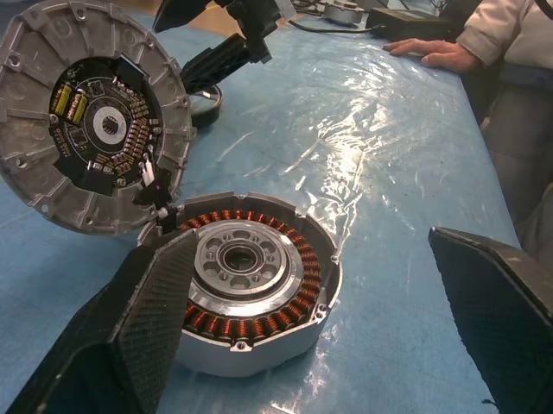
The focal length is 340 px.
**distance camera pixel x=127, y=294
A rough figure will do.**
roughly 7 cm

**what depth is pixel x=29, y=294 at
A rough figure will do.**
roughly 16 cm

**Which lies at a shorter distance from the camera: pixel x=387, y=185 or pixel x=349, y=124?**
pixel x=387, y=185

**How far off is pixel x=29, y=294 from pixel x=482, y=145? A rough figure will do.**
roughly 44 cm

